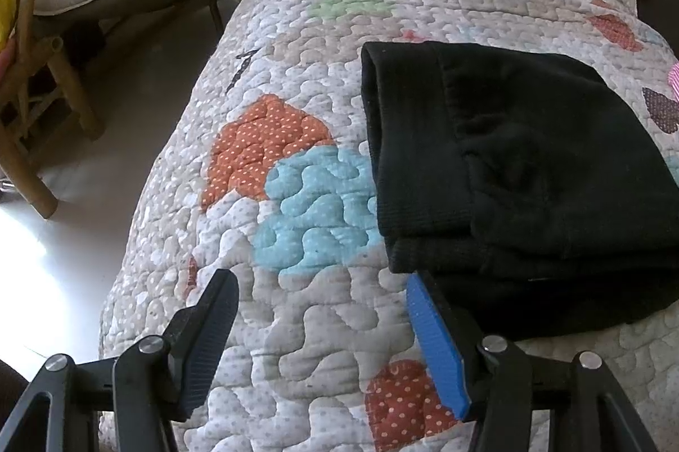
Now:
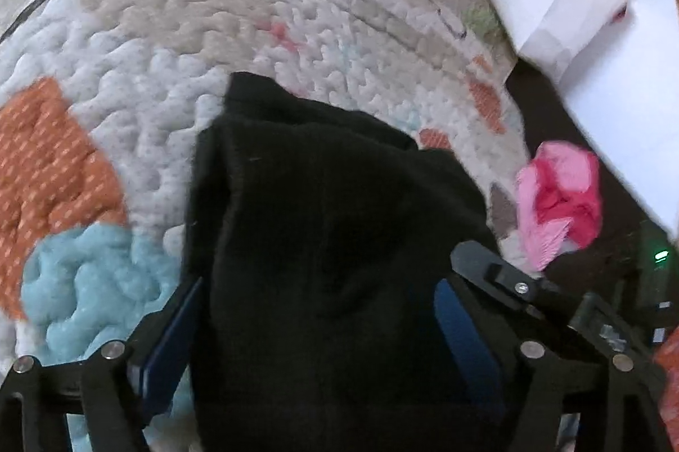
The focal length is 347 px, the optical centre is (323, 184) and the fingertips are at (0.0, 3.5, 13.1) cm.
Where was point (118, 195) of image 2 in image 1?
[325, 131]
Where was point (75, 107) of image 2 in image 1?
[289, 100]
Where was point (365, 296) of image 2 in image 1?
[493, 123]
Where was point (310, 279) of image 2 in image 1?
[446, 112]
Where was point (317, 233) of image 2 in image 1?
[441, 84]
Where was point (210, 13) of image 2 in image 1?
[356, 39]
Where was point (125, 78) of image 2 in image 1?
[315, 82]
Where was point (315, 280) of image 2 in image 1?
[449, 112]
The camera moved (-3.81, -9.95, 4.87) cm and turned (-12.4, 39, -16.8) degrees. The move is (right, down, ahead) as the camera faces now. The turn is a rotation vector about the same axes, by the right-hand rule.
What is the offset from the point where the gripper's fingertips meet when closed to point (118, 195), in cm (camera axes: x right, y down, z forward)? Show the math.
Same point in image 1: (325, 131)
Lens distortion: noticeable, but triangulation still works here
Without the rotation = (325, 131) rotated by (12.4, -39, 16.8) degrees = (77, -17)
Disparity in y = -17 - 195 = -212 px
Pixels from centre = -17 - 184 = -201 px
Depth = (focal length × move down - pixels from centre × move ahead) / disparity = (347 × (-9.95) - (-201) × 4.87) / (-212) = (-3452.65 - (-978.87)) / (-212) = -2473.78 / (-212) = 11.7 cm
Right of the camera ≈ -7.9 cm
Down from the camera ≈ 0.4 cm
From the fingertips = (right, down, depth) - fingertips = (-7.9, 0.4, 11.7) - (0.0, 3.5, 13.1) = (-7.9, -3.1, -1.4) cm
Is that point where the fingertips would close? no
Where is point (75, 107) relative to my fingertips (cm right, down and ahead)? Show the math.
Same point in image 1: (289, 100)
Lens distortion: noticeable, but triangulation still works here
Without the rotation = (289, 100) rotated by (12.4, -39, 16.8) degrees = (25, -94)
Disparity in y = -94 - 107 = -201 px
Pixels from centre = -94 - 184 = -278 px
Depth = (focal length × move down - pixels from centre × move ahead) / disparity = (347 × (-9.95) - (-278) × 4.87) / (-201) = (-3452.65 - (-1353.86)) / (-201) = -2098.79 / (-201) = 10.4 cm
Right of the camera ≈ -9.4 cm
Down from the camera ≈ -2.9 cm
From the fingertips = (right, down, depth) - fingertips = (-9.4, -2.9, 10.4) - (0.0, 3.5, 13.1) = (-9.4, -6.4, -2.7) cm
Is that point where the fingertips would close? no
